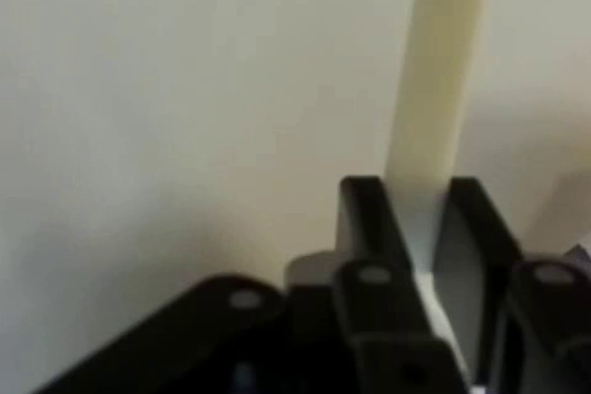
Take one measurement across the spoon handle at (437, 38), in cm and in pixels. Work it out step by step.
Physical span: about 1.2 cm
Edge pixels: (408, 33), (476, 46)
Span in the image = sqrt((476 - 408)^2 + (46 - 33)^2) = 69 px
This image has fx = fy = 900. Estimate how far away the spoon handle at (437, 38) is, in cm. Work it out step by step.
Distance from the camera = focal length * physical span / span in the image = 900 * 1.2 / 69 = 15.7 cm
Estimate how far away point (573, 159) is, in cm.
32.5
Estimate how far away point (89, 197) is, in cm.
25.1
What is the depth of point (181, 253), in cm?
25.6
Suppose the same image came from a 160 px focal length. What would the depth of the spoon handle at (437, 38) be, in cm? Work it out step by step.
Distance from the camera = focal length * physical span / span in the image = 160 * 1.2 / 69 = 2.8 cm
